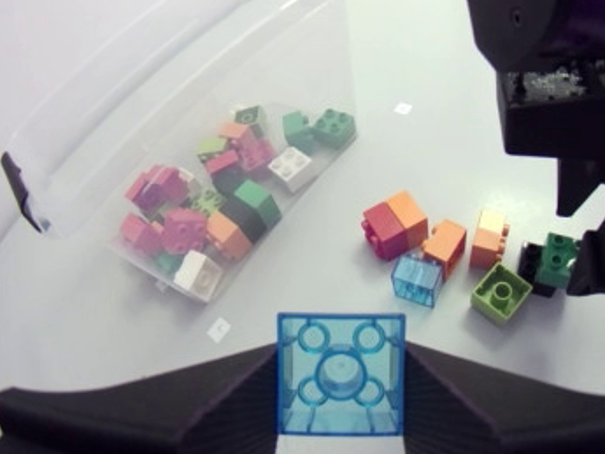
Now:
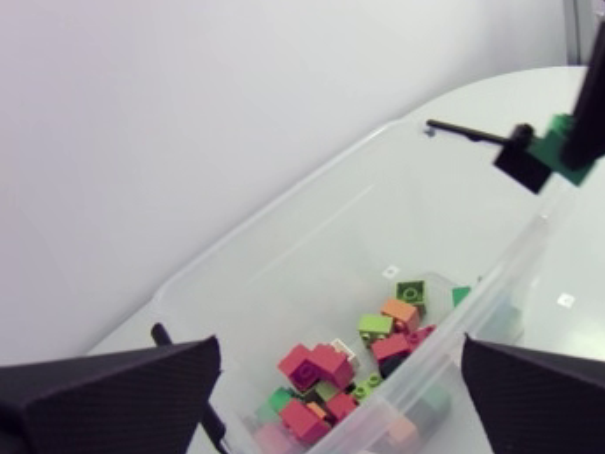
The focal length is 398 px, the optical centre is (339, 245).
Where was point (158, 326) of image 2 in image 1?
[6, 154]
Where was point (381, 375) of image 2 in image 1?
[215, 189]
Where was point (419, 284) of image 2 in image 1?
[255, 109]
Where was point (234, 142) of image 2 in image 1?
[103, 28]
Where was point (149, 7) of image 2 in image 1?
out of view
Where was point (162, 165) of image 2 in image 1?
[39, 59]
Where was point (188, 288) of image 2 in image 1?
[36, 125]
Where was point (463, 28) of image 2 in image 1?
out of view
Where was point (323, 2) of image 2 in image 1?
out of view
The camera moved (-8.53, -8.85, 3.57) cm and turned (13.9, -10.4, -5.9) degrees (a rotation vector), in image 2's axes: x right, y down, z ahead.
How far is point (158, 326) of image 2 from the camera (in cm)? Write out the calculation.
In image 1: (6, 154)
Lens distortion: too large to triangulate
Depth by eye: about 23.2 cm
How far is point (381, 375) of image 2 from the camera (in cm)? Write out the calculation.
In image 1: (215, 189)
Lens distortion: too large to triangulate
Depth by eye: about 34.4 cm
